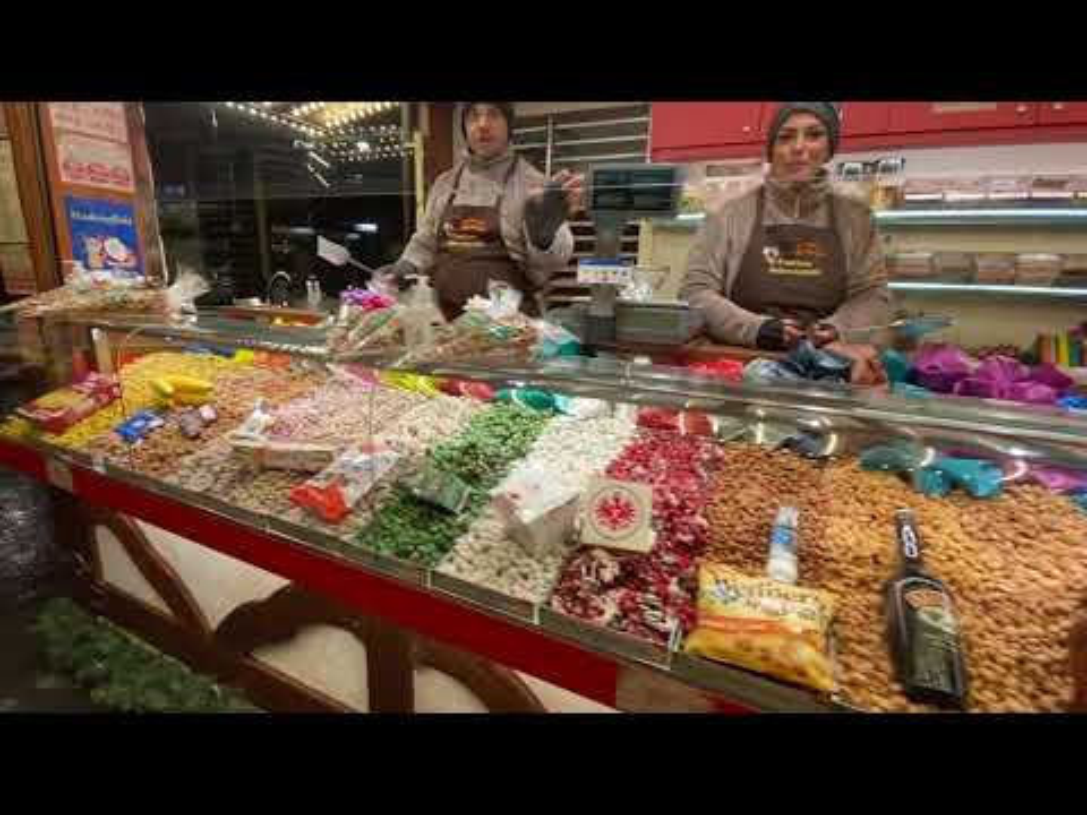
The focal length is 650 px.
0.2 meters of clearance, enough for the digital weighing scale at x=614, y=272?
Nope.
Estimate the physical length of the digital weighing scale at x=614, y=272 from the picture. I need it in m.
0.51
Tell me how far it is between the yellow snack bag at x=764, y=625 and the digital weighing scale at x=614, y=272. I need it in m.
1.06
